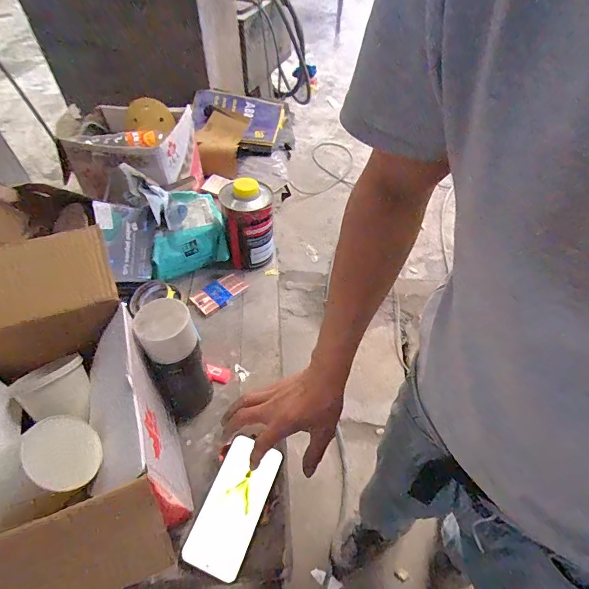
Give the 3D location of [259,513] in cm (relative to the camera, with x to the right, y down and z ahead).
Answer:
(-4.4, 27.3, 46.3)

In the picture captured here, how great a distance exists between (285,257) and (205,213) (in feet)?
3.42

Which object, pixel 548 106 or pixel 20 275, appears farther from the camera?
pixel 20 275

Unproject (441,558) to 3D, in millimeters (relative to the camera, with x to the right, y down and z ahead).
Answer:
(417, 751, 1053)

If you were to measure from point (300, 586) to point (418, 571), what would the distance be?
334 mm

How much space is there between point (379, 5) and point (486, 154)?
13.4 centimetres

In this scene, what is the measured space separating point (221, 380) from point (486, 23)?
0.53m

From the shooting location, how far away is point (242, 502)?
471 mm

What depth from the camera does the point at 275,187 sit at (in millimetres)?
913

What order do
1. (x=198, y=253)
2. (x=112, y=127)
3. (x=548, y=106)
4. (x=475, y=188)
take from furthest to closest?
(x=112, y=127), (x=198, y=253), (x=475, y=188), (x=548, y=106)

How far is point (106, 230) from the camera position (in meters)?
0.59

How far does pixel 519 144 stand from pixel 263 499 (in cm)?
46.8

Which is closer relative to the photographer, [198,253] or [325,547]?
[198,253]

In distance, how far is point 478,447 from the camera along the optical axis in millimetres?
318

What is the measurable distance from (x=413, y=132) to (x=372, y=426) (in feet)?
4.09

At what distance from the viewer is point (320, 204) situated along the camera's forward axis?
202.0 centimetres

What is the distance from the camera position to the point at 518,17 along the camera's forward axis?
0.559 ft

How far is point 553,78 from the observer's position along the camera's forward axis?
166 mm

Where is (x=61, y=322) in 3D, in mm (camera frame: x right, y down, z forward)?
(-270, 32, 431)

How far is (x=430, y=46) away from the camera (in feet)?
0.72

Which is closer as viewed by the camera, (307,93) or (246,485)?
(246,485)

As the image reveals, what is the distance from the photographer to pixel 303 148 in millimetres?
2386

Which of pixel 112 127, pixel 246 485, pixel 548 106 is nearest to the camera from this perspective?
pixel 548 106
